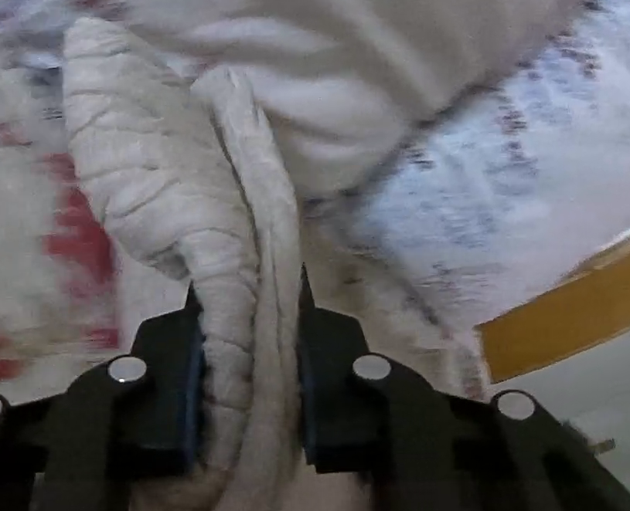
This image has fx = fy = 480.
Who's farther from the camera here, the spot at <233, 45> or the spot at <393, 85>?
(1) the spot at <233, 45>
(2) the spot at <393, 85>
(2)
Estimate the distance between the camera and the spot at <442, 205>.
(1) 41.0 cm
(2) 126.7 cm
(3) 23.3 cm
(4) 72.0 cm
(1)
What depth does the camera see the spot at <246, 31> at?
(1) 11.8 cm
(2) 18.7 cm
(2)
